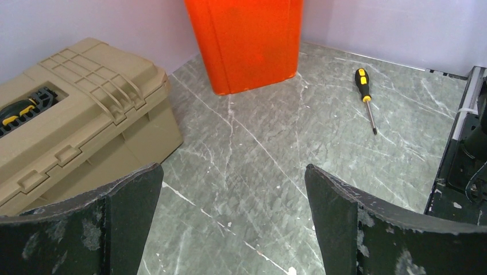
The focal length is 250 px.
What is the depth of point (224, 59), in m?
0.570
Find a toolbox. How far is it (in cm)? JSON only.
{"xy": [76, 140], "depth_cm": 34.2}
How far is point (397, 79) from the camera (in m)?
0.613
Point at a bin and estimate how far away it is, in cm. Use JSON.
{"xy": [247, 30], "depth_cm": 52.7}
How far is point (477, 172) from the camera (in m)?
0.410
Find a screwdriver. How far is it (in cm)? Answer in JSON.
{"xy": [360, 74], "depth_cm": 59.8}
